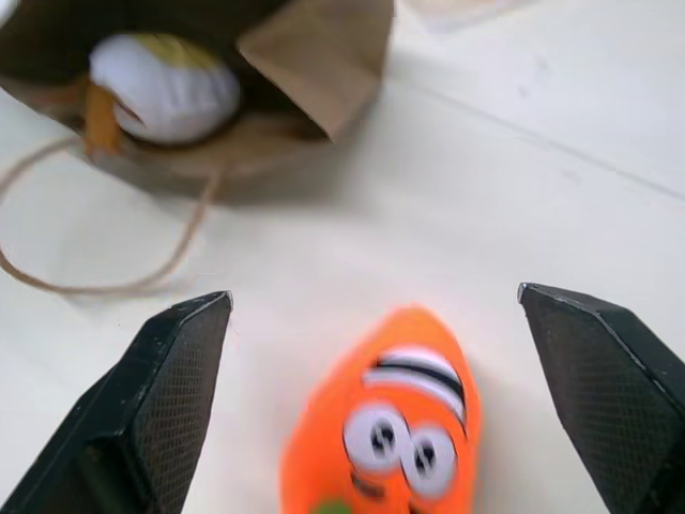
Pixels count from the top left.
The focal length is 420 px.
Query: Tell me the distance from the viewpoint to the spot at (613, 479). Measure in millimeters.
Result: ~69 millimetres
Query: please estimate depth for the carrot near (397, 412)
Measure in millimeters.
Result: ~135 millimetres
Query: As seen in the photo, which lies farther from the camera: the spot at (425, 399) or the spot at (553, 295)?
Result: the spot at (425, 399)
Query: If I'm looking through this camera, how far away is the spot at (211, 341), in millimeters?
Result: ~90 millimetres
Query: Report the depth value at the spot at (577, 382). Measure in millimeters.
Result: ~79 millimetres
